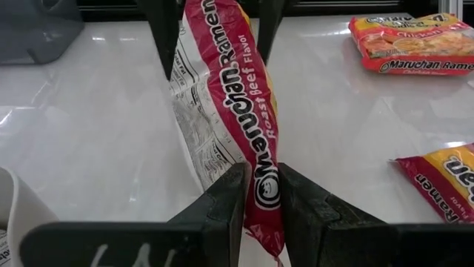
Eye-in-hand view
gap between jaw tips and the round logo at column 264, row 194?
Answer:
0.7 inches.
